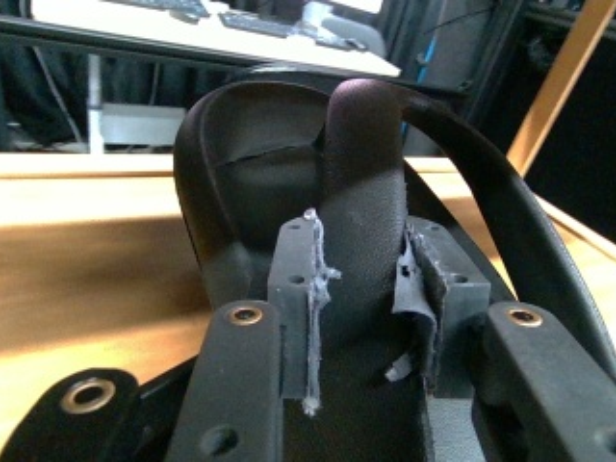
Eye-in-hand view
From the spot at (31, 206) to the shelf board at (43, 260) it is 43 mm.
From the slipper strap at (359, 145) to the spot at (591, 255) it is 273 mm.
From the spot at (493, 43) to the spot at (387, 320) it is 1314 mm.
